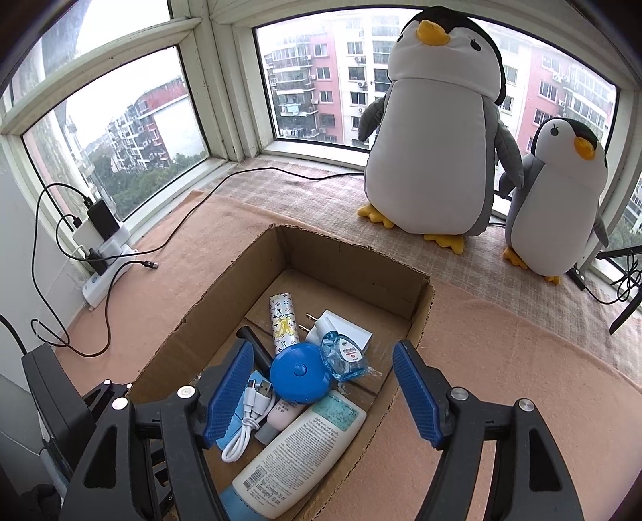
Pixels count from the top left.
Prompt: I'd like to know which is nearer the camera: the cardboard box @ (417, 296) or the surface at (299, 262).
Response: the cardboard box @ (417, 296)

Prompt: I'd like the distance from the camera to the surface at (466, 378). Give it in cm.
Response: roughly 18.9 centimeters

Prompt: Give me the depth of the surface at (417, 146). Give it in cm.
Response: roughly 22.6 centimeters

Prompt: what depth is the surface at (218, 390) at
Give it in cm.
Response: roughly 7.5 centimeters

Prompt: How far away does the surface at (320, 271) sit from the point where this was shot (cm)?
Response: roughly 25.8 centimeters

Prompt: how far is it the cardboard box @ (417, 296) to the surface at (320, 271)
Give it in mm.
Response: roughly 103 millimeters

